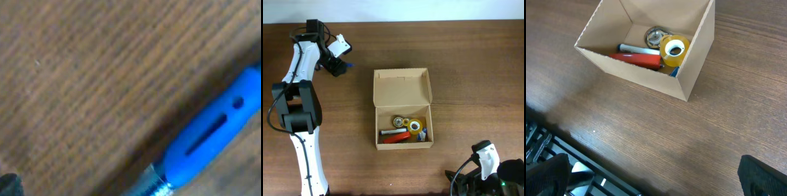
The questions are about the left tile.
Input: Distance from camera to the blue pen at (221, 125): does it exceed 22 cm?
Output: Nope
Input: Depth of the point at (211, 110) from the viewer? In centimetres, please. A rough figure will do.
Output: 9
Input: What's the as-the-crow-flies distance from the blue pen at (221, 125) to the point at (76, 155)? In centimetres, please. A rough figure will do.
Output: 5
